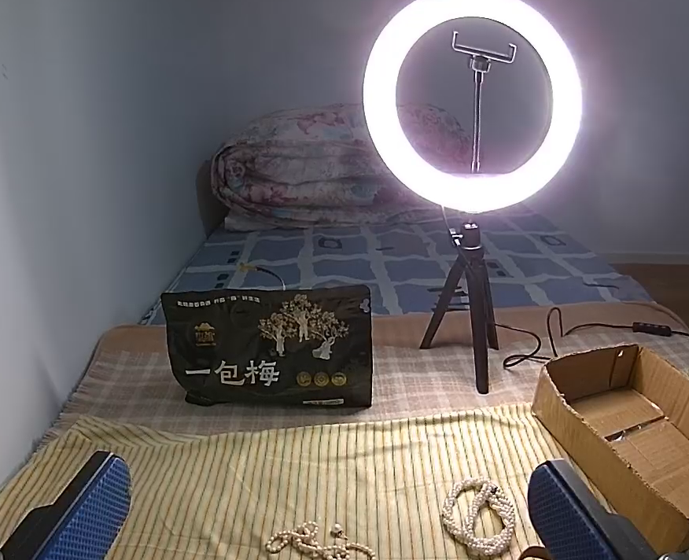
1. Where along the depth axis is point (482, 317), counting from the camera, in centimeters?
Approximately 59.0 centimeters
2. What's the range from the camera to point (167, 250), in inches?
Approximately 40.3 inches
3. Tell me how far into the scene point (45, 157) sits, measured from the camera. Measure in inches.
Approximately 21.4 inches
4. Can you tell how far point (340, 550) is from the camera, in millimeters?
Approximately 360 millimeters
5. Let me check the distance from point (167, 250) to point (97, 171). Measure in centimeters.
Approximately 34.5 centimeters
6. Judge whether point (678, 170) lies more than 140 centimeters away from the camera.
Yes
